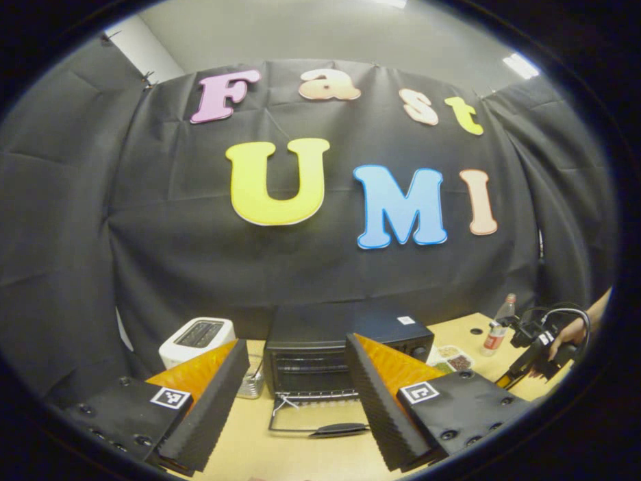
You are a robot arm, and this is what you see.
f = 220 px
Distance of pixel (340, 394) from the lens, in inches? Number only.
14.8
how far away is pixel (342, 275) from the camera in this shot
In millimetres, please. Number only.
702
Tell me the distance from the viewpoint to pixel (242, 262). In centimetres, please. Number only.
65.8
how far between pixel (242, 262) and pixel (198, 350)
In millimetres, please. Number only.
361
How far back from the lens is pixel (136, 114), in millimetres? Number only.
551
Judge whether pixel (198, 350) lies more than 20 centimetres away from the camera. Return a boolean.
true
